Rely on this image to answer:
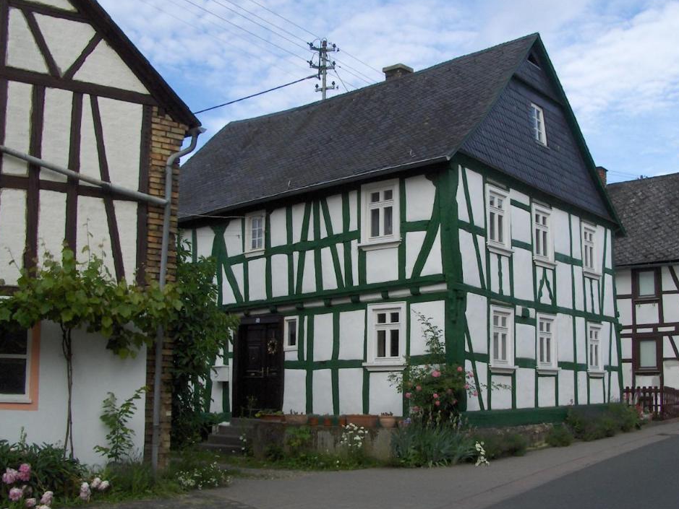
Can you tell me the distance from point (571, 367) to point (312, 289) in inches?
264

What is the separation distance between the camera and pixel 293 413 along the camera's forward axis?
18592 mm

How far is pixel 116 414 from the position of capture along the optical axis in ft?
36.9

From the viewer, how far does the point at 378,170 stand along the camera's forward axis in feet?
57.8

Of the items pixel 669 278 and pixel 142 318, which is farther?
pixel 669 278

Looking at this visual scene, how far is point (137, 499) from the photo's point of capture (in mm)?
10511

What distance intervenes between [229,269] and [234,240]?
74 centimetres

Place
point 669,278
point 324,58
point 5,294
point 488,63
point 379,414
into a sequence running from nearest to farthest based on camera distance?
point 5,294, point 379,414, point 488,63, point 669,278, point 324,58

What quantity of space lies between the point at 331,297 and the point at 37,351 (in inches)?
326

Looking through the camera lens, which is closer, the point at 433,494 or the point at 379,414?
the point at 433,494

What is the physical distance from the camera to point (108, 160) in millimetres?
11889

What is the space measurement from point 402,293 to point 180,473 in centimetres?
680

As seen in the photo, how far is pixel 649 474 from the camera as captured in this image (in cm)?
1262

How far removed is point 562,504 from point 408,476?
386 centimetres

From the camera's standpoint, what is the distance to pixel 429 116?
1929 cm

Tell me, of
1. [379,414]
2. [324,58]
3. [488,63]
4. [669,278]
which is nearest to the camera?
[379,414]

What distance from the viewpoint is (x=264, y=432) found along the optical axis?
56.7 feet

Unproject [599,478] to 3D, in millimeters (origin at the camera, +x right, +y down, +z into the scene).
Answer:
(3776, 3251, 12498)

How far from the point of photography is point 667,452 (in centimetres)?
1571

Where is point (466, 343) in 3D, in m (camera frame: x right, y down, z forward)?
(2.45, 1.71, 16.66)

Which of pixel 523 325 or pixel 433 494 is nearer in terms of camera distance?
pixel 433 494

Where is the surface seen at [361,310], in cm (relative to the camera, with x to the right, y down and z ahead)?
(45, 117, 1797)

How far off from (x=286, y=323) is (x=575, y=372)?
7.19m
